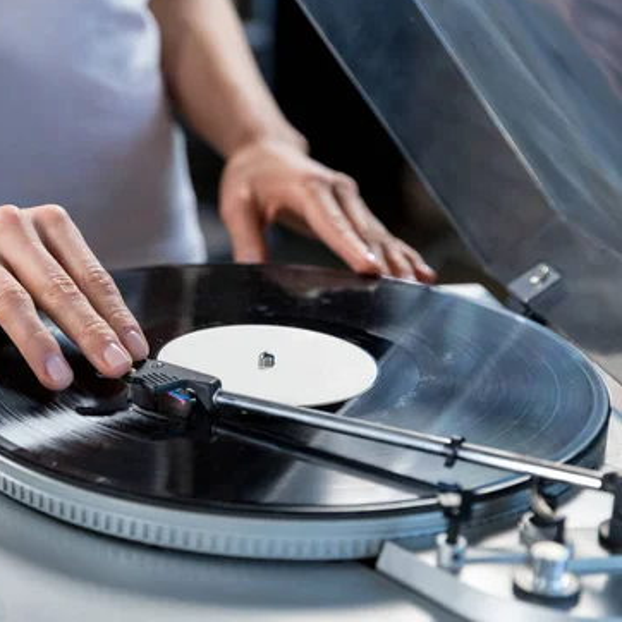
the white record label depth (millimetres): 952
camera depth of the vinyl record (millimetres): 841
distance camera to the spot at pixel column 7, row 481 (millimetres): 839
